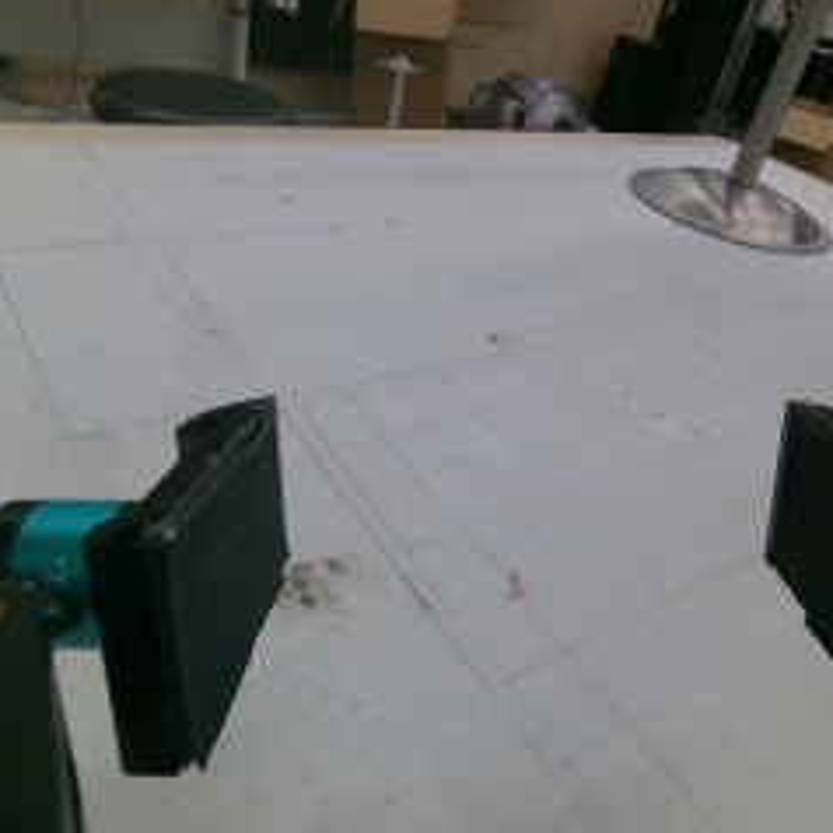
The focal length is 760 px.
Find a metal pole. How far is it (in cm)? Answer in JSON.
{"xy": [761, 141], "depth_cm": 52.1}
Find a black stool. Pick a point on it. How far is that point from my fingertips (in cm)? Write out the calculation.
Where the fingertips would meet: pixel (520, 463), depth ≈ 11.4 cm
Black stool: pixel (138, 96), depth ≈ 116.5 cm
Ahead = object depth − fingertip depth = 116.5 − 11.4 = 105.1 cm
Right of the fingertips ≈ -49.8 cm
Down from the fingertips ≈ -49.6 cm
Distance = √(ahead² + right² + down²) = √(105.1² + (-49.8)² + (-49.6)²) = 126.4 cm
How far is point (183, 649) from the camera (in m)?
0.071
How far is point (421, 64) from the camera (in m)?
2.191
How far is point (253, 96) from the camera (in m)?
1.289
